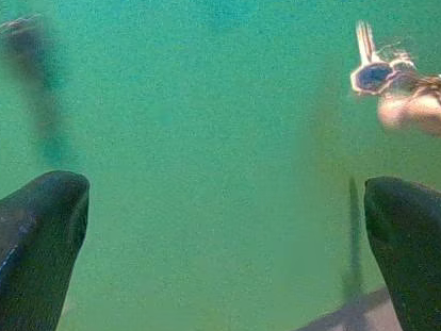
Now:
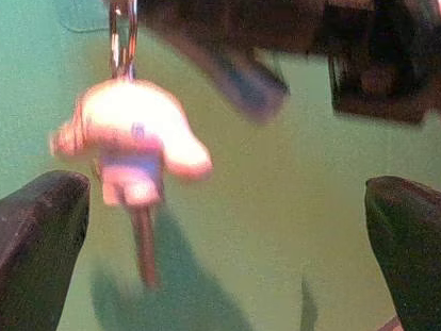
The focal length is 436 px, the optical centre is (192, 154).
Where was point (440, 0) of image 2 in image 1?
out of view
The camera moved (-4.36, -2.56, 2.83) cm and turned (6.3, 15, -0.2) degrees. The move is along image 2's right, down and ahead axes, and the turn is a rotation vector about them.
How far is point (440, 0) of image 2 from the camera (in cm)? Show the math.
Match in image 1: out of view, so can't triangulate
Estimated depth ~ 10.1 cm
